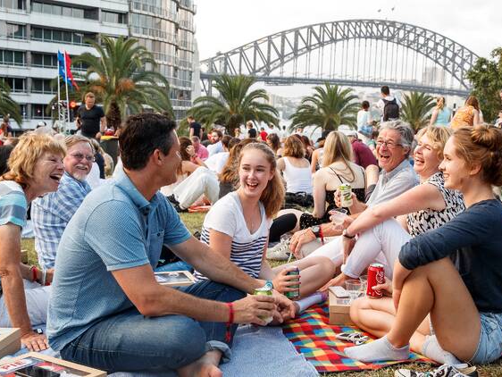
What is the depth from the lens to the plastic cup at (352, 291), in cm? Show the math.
Edges: (352, 279), (352, 300)
Real size across the view ≈ 15.5 cm
Size in pixels = 300 - 279 = 21 px
Focal length ≈ 600 px
Depth = focal length · real size / size in pixels = 600 · 15.5 / 21 = 442.9 cm
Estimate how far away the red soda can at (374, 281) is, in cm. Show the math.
Edges: (377, 263), (374, 298)
Real size across the view ≈ 22.9 cm
Size in pixels = √((377 - 374)² + (298 - 263)²) = 35 px
Depth = focal length · real size / size in pixels = 600 · 22.9 / 35 = 392.6 cm
